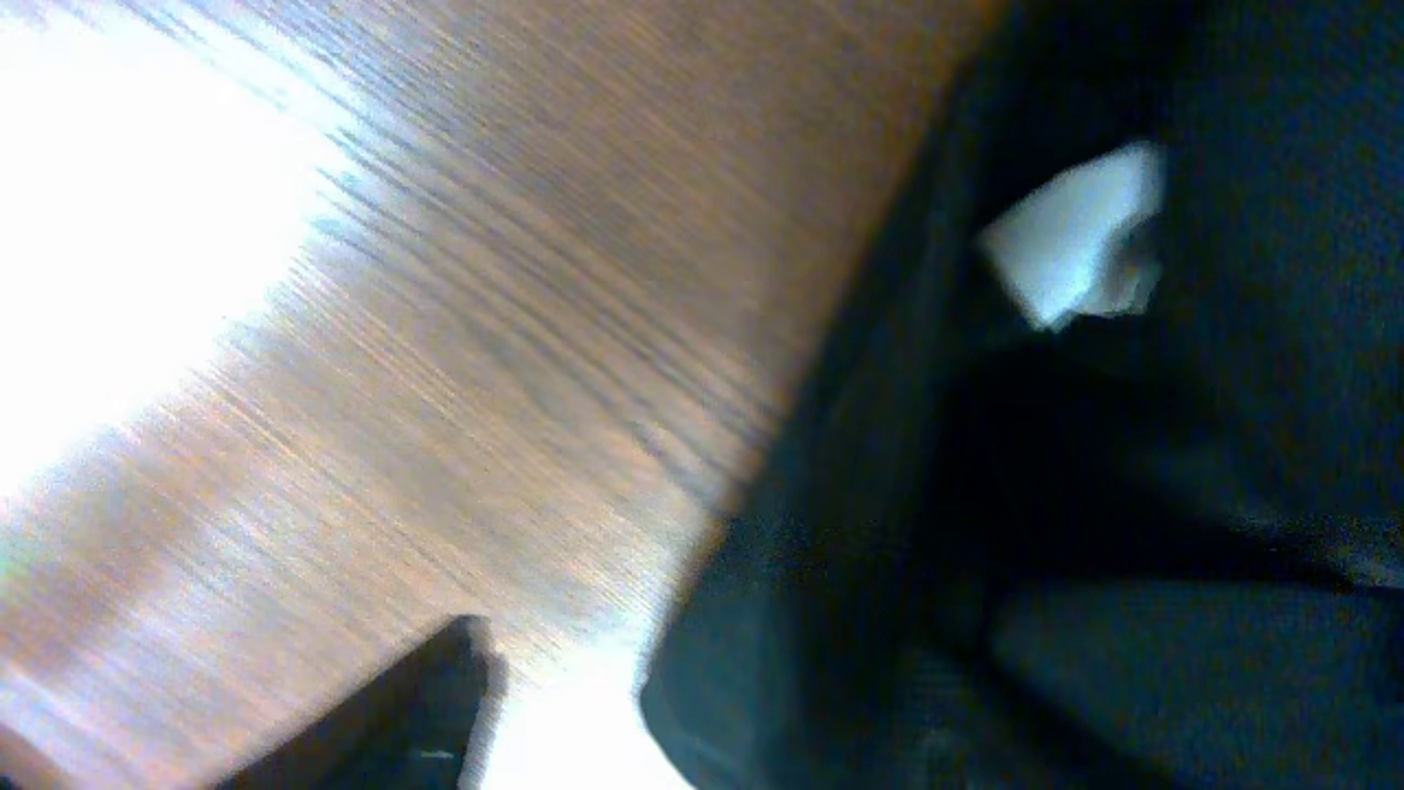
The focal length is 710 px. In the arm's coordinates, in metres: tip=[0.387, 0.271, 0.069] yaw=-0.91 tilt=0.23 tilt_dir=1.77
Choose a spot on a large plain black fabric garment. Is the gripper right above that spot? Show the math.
Large plain black fabric garment: at (1049, 582)
Spot straight below the gripper: (763, 441)
Offset right in the image ≈ 0.063 m
Offset up in the image ≈ -0.022 m
Image right, in the arm's axes = (cos(yaw), sin(yaw)) = (cos(-0.91), sin(-0.91)) = (0.614, -0.790)
Image up, in the arm's axes = (-sin(yaw), cos(yaw)) = (0.790, 0.614)
Move = offset right × image right + offset up × image up = 0.063 × (0.614, -0.790) + (-0.022) × (0.790, 0.614) = (0.021, -0.063) m
New position = tip + move = (0.387, 0.271) + (0.021, -0.063) = (0.408, 0.208) m
Length of the move = √(0.021² + (-0.063)²) = 0.066 m
Lined up (within 0.02 m)? 0.066 ≥ 0.02, so no
